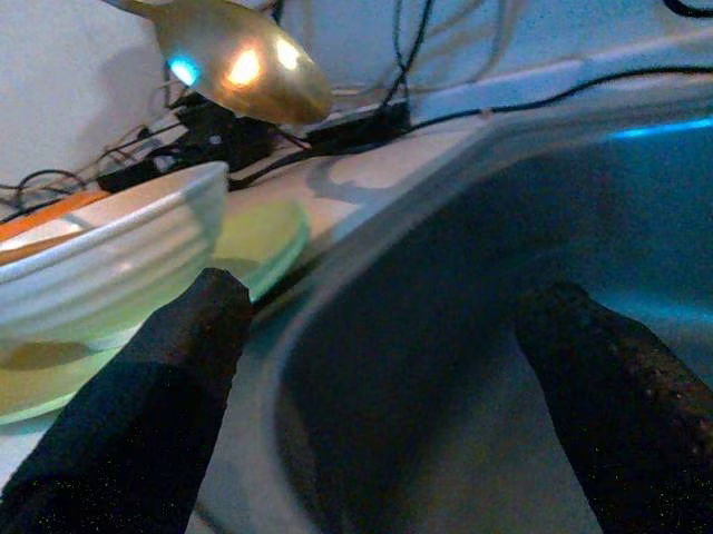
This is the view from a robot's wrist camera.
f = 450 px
Determine whether pixel x=394, y=270 is located at a distance greater than 0.1 meters from the camera. (Y/N)
Answer:
Y.
How far is pixel x=570, y=447 to pixel x=109, y=261?
Answer:
Around 0.181 meters.
i need the depth for pixel x=570, y=447
Answer:
Around 0.082 meters.
